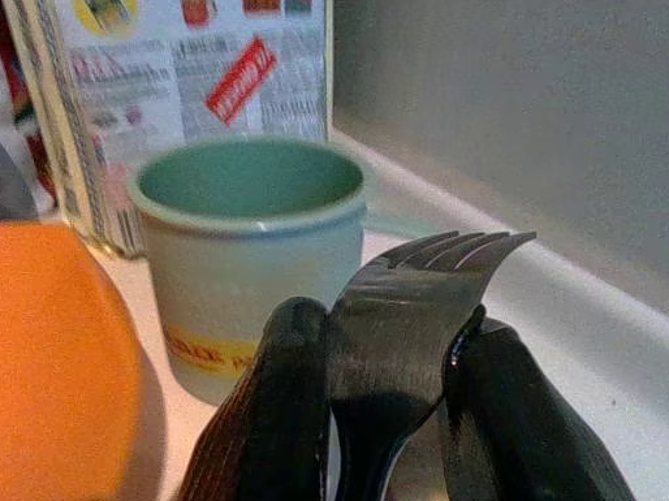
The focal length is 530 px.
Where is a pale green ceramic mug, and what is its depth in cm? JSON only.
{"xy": [249, 247], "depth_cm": 15.4}
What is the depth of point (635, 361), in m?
0.201
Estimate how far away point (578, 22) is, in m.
0.199
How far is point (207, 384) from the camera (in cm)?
18.9
